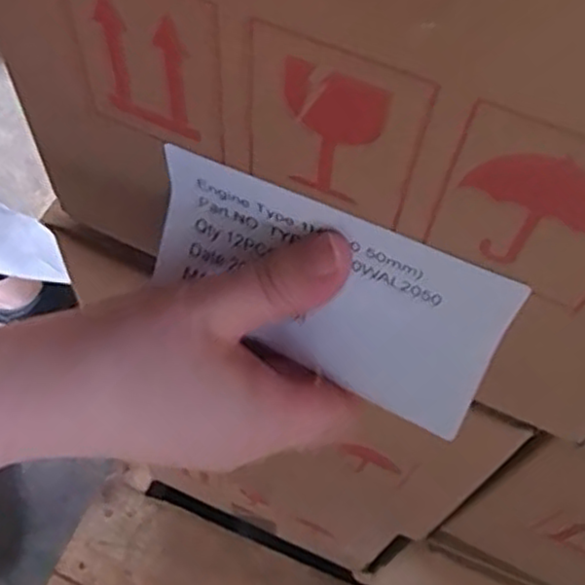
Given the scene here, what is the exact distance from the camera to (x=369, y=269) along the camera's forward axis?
0.23 m

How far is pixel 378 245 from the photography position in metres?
0.22

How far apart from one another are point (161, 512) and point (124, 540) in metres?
0.04

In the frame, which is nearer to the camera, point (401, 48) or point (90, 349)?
point (401, 48)

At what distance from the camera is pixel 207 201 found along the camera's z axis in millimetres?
242

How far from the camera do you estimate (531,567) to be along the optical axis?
1.453 ft

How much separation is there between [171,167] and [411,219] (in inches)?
3.24

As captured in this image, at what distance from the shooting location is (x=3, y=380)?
0.670ft

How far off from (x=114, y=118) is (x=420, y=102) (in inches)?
4.18

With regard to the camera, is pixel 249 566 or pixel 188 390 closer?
pixel 188 390

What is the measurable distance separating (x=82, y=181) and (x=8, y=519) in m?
0.64

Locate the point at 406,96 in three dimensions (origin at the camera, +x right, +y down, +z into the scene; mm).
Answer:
(27, -46, 165)

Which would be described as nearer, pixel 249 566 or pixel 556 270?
pixel 556 270

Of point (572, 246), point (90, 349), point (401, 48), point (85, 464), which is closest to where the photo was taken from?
point (401, 48)

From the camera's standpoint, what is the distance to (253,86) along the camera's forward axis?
0.606 ft

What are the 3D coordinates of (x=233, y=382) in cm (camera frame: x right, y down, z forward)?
(-1.8, 2.7, 22.1)

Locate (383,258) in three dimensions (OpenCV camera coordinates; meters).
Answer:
(0.029, -0.011, 0.224)

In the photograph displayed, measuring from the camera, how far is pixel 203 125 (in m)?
0.21

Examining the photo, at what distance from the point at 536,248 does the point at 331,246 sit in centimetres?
6.1

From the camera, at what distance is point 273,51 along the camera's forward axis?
171 mm

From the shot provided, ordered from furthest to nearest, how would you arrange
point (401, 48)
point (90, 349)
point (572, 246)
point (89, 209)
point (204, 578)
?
1. point (204, 578)
2. point (89, 209)
3. point (90, 349)
4. point (572, 246)
5. point (401, 48)

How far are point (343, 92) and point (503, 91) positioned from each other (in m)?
0.04

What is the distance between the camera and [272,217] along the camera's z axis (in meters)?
0.23
